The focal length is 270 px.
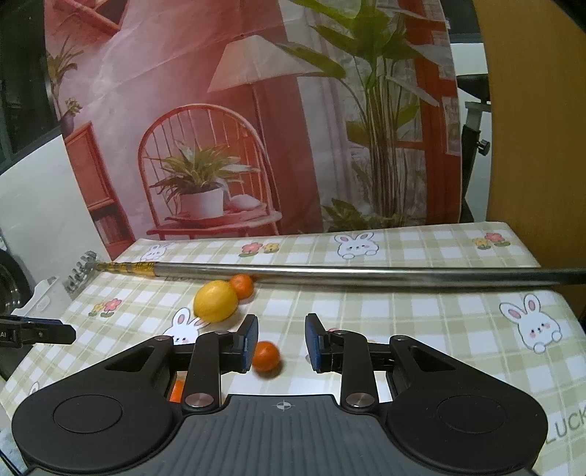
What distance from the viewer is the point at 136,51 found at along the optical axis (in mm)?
531

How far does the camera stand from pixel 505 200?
40.9 centimetres

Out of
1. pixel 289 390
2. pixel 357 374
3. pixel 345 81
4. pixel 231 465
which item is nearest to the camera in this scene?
pixel 231 465

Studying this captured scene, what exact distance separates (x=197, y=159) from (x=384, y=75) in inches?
20.95

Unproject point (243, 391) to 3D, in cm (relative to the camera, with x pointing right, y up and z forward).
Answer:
(-4.1, -14.7, 27.2)

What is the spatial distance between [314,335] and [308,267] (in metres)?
0.286

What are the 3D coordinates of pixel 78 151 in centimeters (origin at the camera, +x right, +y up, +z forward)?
(-72.5, 37.8, 72.7)

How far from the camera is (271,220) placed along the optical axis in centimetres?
77.3

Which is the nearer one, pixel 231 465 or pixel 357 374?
pixel 231 465

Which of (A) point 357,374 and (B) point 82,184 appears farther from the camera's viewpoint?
(B) point 82,184

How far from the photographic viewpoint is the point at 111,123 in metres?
0.662

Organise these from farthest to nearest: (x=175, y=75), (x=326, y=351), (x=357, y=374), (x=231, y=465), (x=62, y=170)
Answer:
1. (x=62, y=170)
2. (x=175, y=75)
3. (x=326, y=351)
4. (x=357, y=374)
5. (x=231, y=465)

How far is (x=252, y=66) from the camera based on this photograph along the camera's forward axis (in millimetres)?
538

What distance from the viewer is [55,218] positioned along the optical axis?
109.5cm

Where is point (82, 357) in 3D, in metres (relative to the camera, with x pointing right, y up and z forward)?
(-0.332, -0.168, 0.347)

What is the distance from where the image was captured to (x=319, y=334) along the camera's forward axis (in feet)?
0.362

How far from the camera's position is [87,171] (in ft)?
2.523

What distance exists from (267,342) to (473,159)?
2.930 ft

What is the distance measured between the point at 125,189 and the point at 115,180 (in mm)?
49

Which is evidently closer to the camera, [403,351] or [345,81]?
[403,351]

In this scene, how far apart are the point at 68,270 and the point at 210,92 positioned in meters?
1.294

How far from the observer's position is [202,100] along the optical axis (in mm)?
604

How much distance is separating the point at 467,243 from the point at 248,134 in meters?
0.554
